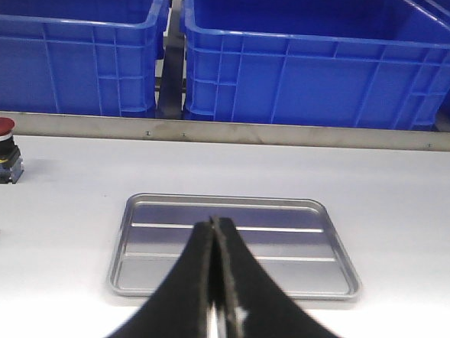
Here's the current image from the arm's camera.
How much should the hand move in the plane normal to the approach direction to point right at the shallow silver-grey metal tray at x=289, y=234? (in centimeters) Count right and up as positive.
(8.8, -17.1)
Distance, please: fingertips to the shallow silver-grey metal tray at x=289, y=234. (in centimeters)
32.8
